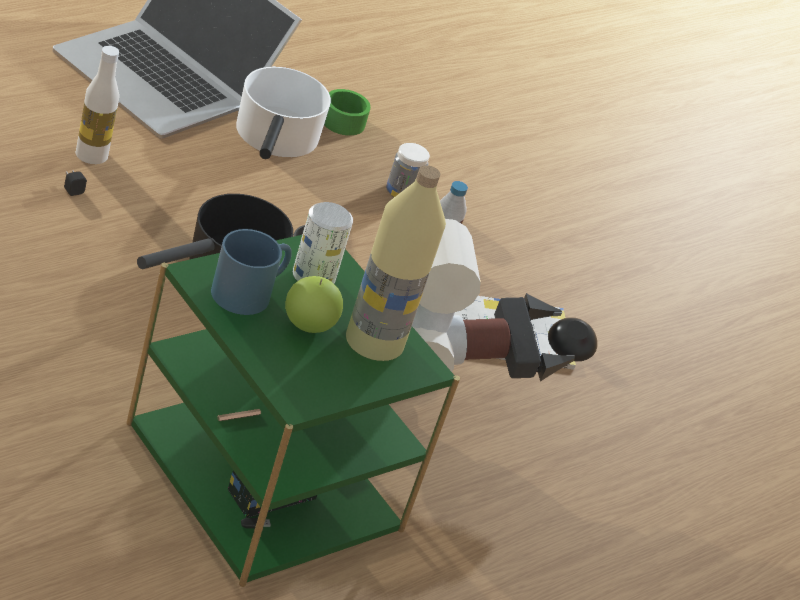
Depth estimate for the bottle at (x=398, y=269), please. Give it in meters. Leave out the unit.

2.57

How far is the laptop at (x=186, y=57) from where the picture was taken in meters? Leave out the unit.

3.72

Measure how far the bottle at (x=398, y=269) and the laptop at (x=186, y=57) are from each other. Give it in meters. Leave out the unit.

1.31

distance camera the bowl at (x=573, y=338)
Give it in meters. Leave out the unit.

3.08

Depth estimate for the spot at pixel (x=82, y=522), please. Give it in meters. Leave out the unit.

2.74

